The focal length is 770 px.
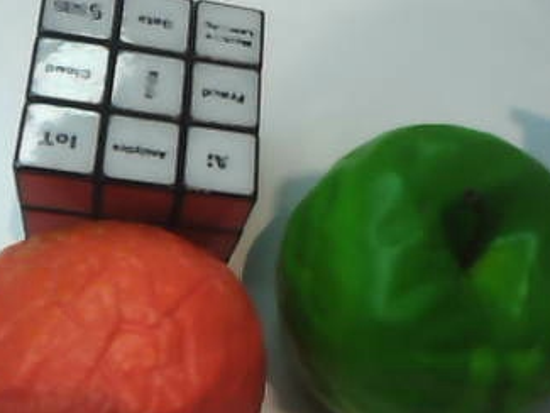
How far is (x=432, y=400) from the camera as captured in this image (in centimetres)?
17.4

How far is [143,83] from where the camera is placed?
0.616 feet

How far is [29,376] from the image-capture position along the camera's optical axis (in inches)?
5.62

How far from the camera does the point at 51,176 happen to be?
17.3 cm

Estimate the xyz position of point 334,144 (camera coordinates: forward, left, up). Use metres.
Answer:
(0.264, -0.020, 0.021)

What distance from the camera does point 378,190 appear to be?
180 mm

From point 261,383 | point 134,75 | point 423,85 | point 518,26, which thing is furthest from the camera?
point 518,26

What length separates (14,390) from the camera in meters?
0.143

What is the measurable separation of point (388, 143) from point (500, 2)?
14.9 cm

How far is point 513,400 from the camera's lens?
0.177 meters

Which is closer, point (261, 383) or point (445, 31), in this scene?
point (261, 383)

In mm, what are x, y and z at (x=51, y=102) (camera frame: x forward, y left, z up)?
(180, 52, 24)

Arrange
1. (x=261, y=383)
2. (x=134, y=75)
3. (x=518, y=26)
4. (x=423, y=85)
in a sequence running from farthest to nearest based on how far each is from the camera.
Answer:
1. (x=518, y=26)
2. (x=423, y=85)
3. (x=134, y=75)
4. (x=261, y=383)

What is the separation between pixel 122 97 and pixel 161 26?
0.024m

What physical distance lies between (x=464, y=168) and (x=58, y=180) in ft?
0.310

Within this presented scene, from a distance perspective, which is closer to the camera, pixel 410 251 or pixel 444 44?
pixel 410 251

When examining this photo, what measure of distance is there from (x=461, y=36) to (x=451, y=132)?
119 millimetres

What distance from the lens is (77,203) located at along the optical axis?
18.3 centimetres

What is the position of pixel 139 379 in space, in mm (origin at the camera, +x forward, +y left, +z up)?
(143, 26, -33)

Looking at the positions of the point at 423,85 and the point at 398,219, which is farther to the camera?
the point at 423,85

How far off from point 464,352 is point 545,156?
0.442 feet

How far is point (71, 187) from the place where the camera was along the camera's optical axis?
0.176 m

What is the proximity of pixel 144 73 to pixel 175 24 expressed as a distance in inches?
0.68
